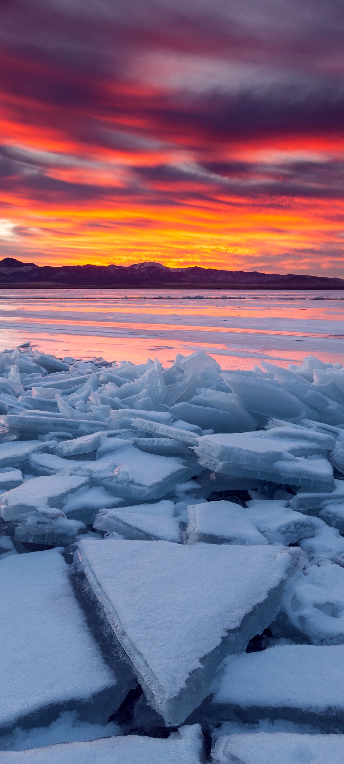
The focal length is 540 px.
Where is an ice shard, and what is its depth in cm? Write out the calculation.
Position in the image: (184, 608)
Opposite edges: (111, 623), (282, 590)
Apparent size = √((282 − 111)² + (623 − 590)²) = 174 px
Actual size ≈ 62.0 cm
Depth = focal length × actual size ÷ apparent size = 540 × 62.0 ÷ 174 = 192.4 cm
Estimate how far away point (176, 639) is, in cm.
172.8
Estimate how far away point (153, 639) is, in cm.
172.9
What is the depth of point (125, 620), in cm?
181.1
